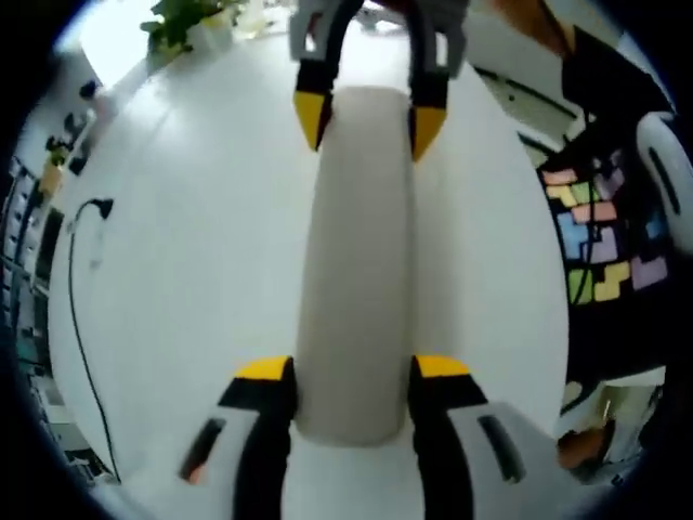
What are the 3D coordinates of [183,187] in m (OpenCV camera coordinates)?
(-0.181, -0.074, 0.183)

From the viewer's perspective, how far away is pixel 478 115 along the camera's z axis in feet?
0.650

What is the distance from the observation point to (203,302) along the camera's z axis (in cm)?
14.7

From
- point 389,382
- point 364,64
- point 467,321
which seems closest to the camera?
point 389,382

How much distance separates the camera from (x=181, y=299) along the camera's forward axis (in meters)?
0.148

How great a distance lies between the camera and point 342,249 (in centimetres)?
10.2

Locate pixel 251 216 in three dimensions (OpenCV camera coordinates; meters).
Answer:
(-0.081, -0.033, 0.167)

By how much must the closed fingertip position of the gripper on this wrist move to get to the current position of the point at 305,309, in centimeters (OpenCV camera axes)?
(-1.9, -2.7, -2.4)

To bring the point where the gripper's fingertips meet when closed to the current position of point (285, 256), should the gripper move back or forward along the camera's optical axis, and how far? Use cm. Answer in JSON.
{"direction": "forward", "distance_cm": 3.1}

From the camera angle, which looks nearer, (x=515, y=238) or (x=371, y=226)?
(x=371, y=226)

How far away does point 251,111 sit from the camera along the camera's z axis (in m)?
0.213

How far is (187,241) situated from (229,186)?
0.062m

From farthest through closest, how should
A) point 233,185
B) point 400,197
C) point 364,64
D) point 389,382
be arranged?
point 364,64 → point 233,185 → point 400,197 → point 389,382

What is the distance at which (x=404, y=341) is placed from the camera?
95 mm

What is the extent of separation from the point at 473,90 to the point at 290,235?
31.0cm

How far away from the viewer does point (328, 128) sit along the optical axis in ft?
0.415

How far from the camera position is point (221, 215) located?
0.169 metres

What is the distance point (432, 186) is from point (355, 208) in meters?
0.094

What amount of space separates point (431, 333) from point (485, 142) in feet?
0.643

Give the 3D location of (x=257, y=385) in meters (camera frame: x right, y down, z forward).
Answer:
(-0.039, 0.051, 0.075)

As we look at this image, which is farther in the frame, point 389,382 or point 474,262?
point 474,262

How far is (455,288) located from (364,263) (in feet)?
0.264

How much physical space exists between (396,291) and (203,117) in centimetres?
34.1

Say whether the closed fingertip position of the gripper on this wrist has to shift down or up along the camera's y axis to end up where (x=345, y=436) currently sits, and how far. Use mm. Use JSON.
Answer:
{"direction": "down", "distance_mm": 33}

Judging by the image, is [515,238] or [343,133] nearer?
[343,133]

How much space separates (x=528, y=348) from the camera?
12.5cm

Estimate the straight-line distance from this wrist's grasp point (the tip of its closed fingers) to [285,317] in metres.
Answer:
0.047
